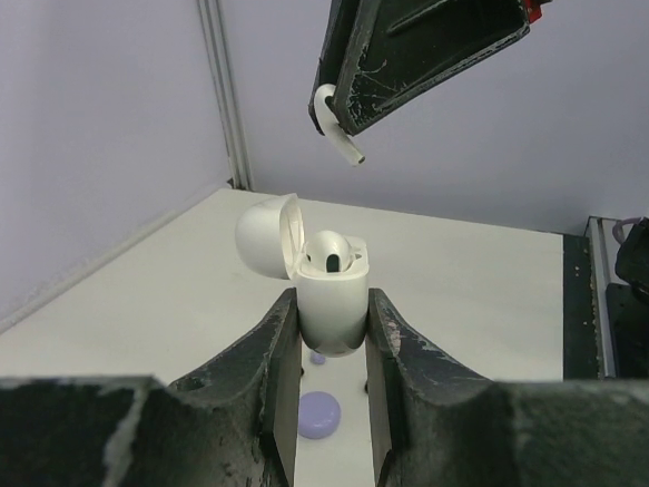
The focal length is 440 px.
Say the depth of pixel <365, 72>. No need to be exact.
0.15 m
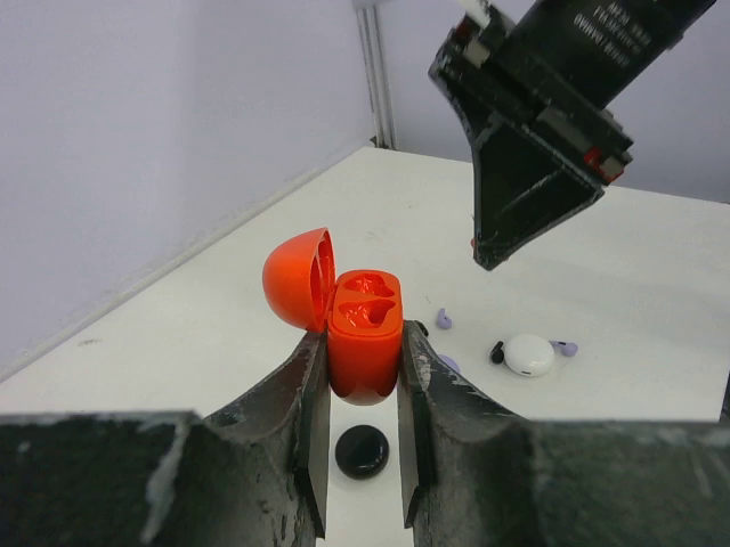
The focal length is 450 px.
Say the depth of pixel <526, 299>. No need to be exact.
0.53 m
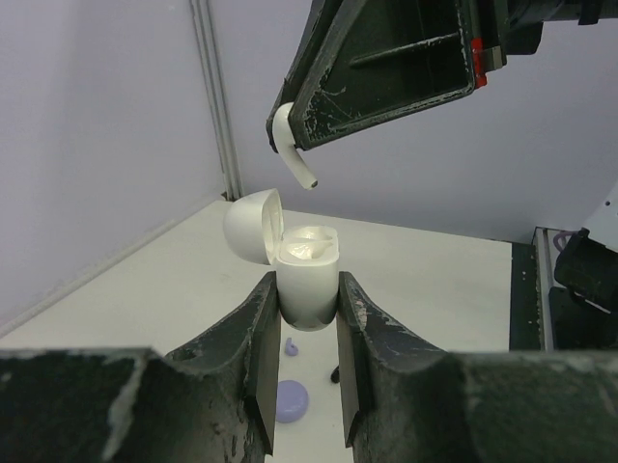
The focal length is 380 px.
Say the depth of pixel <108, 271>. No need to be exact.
0.71 m
